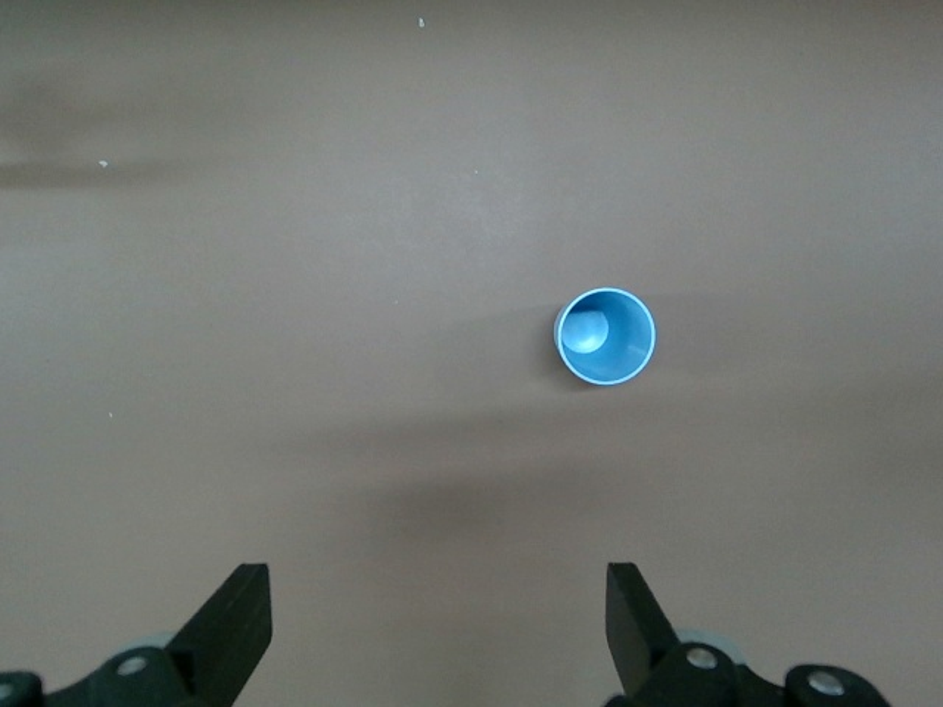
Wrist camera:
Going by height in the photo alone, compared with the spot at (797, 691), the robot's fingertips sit higher.
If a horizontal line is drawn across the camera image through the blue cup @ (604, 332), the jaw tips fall below it.
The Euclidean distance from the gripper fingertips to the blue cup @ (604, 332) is 16.8 inches.
